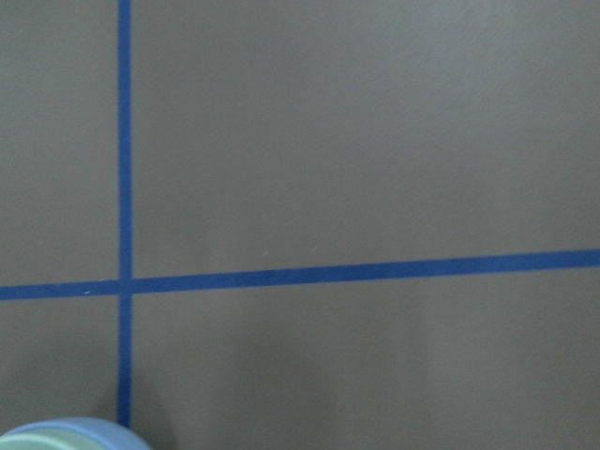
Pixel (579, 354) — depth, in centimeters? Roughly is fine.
25cm
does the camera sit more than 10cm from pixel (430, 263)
Yes
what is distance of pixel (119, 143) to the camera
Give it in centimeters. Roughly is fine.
31cm
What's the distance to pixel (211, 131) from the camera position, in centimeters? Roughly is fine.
30cm
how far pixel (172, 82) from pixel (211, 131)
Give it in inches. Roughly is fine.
2in
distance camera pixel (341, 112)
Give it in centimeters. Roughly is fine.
28cm
